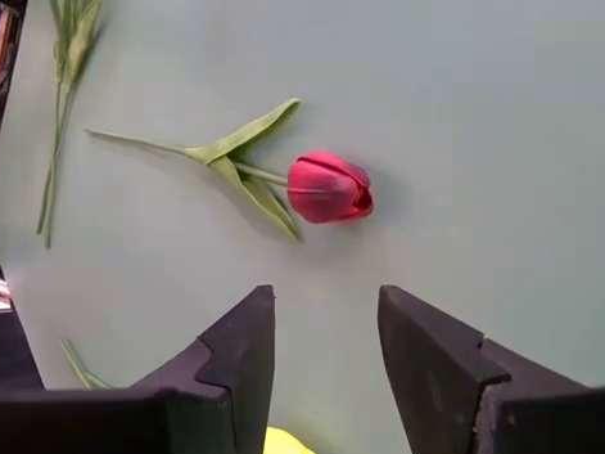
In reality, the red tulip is 4.0 cm wide.
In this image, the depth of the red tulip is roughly 18.7 cm.
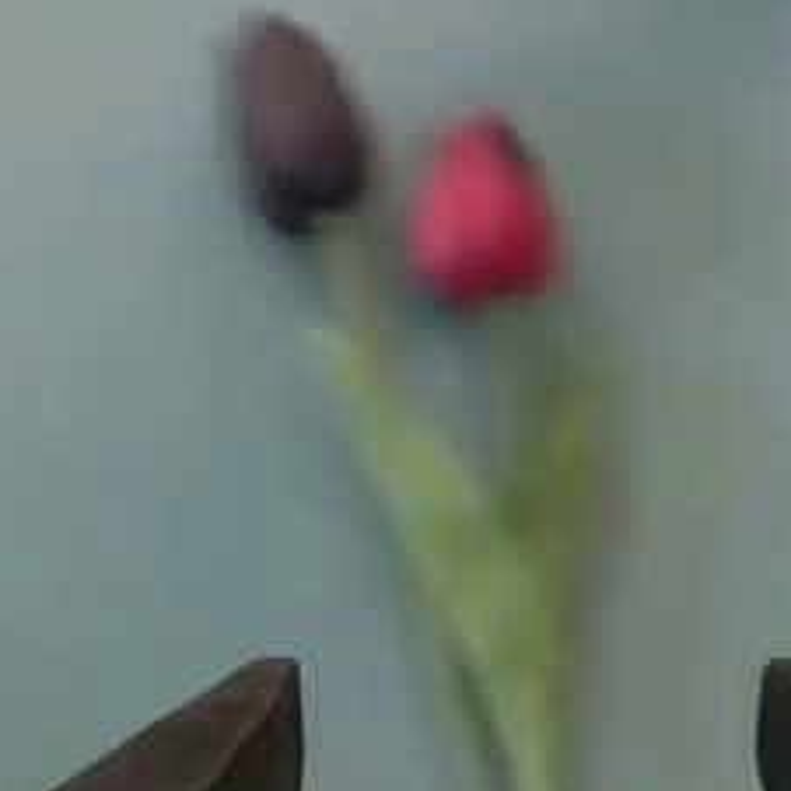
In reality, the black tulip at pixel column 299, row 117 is 2.8 cm wide.
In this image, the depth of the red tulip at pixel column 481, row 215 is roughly 24.7 cm.
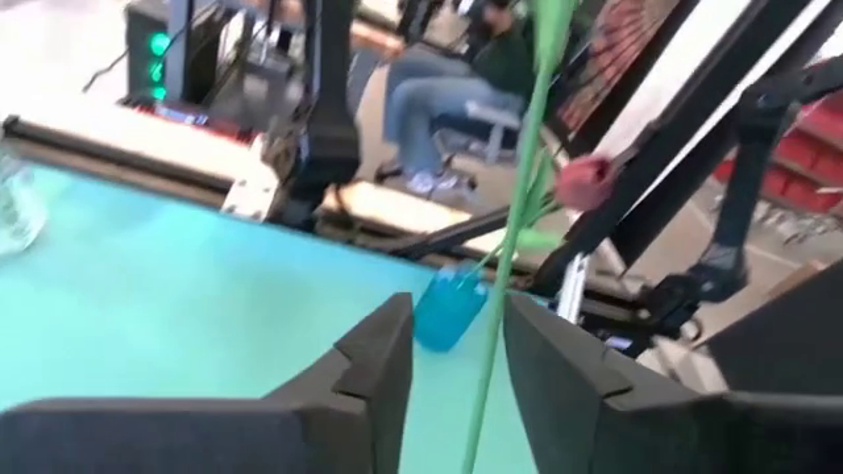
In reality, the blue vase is 6.4 cm wide.
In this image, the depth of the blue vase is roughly 46.8 cm.
